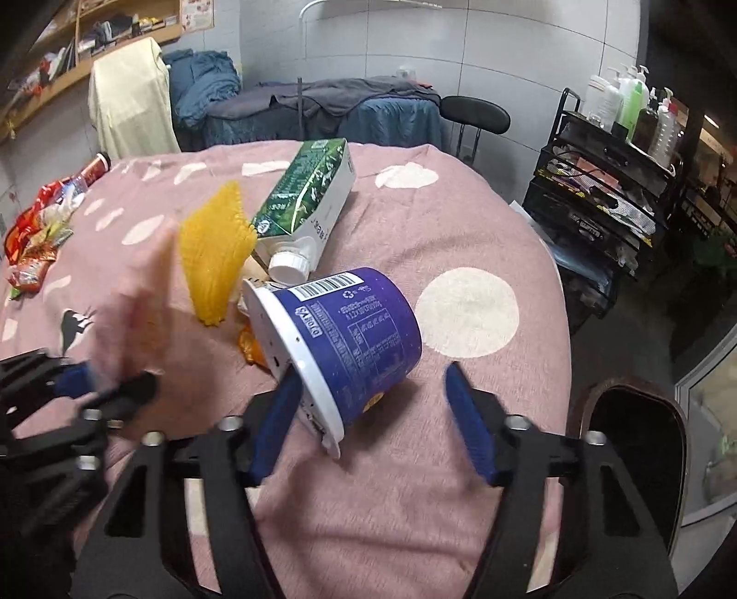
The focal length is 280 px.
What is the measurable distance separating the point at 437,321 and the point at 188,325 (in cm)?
18.9

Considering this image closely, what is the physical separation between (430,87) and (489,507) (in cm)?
138.4

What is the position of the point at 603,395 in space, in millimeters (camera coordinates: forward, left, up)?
(191, -217, -92)

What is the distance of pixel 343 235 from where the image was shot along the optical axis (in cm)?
22.6

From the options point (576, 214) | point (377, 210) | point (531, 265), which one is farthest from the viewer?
point (576, 214)

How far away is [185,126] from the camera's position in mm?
1237

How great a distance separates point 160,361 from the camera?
0.538 ft

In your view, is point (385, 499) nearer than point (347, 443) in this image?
Yes

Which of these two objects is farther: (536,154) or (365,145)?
(536,154)

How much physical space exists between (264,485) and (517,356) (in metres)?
0.155

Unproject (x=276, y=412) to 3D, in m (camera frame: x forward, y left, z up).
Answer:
(0.081, 0.031, -0.036)

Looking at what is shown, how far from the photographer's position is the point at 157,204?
0.324 metres

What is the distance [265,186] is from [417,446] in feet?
0.959

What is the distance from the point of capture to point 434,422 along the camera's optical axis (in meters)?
0.129

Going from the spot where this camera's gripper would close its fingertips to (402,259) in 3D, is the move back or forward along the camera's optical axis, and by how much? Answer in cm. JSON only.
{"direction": "forward", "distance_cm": 7.2}

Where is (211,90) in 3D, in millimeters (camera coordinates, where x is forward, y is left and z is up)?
(1221, 1038, 1329)

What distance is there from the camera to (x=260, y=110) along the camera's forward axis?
0.888m

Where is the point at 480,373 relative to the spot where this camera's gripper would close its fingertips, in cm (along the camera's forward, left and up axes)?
(1.5, -5.7, -0.5)

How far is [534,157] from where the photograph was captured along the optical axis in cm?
94.9

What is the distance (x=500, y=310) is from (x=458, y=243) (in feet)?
0.208

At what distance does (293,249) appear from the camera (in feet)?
0.587

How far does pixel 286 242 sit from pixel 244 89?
230.1cm

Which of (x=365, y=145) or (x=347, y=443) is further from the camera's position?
(x=365, y=145)

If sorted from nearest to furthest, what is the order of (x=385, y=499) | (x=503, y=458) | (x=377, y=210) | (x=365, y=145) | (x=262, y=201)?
(x=503, y=458) < (x=385, y=499) < (x=377, y=210) < (x=262, y=201) < (x=365, y=145)

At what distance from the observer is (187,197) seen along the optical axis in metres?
0.313

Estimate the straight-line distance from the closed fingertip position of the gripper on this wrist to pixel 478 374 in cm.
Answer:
5.8

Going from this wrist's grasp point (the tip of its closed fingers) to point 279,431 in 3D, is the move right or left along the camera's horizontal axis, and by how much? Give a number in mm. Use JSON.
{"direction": "left", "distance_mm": 32}
